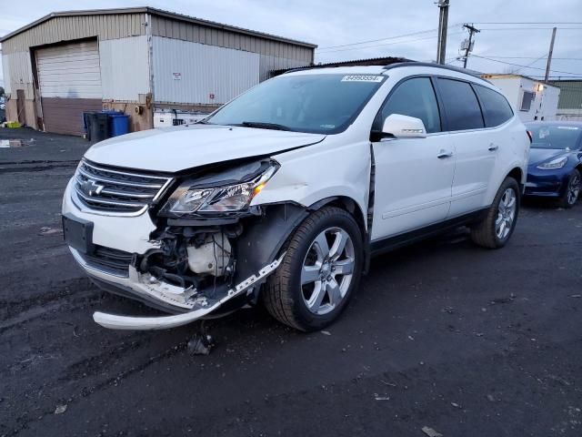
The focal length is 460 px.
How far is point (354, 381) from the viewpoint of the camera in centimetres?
271

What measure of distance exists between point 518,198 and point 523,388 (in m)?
3.44

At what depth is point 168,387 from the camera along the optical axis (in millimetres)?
2600

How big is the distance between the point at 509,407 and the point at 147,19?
54.2 ft

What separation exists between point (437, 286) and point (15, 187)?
743 centimetres

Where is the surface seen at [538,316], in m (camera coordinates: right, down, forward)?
(1.99, 0.78, 3.69)

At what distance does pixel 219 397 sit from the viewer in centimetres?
252

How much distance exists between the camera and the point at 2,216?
5.98 meters

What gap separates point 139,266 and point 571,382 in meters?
2.65

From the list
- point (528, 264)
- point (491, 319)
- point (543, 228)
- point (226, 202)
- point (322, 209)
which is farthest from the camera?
point (543, 228)

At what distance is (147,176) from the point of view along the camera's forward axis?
2602mm

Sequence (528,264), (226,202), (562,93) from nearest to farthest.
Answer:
1. (226,202)
2. (528,264)
3. (562,93)

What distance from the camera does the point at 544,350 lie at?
3.14m

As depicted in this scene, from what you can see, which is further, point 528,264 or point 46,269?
point 528,264

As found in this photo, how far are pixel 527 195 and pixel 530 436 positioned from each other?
686 centimetres

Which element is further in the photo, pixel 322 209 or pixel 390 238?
pixel 390 238

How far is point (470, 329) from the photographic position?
3420 mm

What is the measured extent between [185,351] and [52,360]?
0.79m

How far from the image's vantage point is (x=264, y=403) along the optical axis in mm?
2486

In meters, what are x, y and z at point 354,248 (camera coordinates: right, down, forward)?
(0.46, 0.22, 3.36)

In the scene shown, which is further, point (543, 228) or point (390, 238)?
point (543, 228)

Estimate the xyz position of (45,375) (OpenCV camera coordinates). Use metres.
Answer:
(-1.42, 0.91, 2.66)

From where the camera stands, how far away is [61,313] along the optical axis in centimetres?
337
